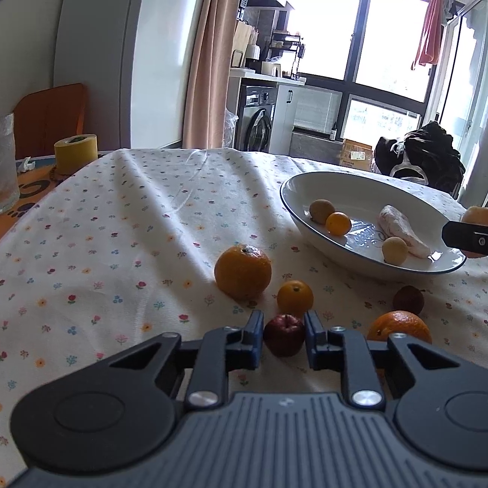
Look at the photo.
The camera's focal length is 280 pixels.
need width of the brownish round fruit at pixel <243, 268>
A rough figure will do. Spell it out.
four centimetres
Now determine: the white plate or the brownish round fruit at pixel <243, 268>, which is farther from the camera?
the white plate
How far from the camera would you say the small round brown fruit at pixel <408, 298> is? A rough figure will do. Spell it out.
twenty centimetres
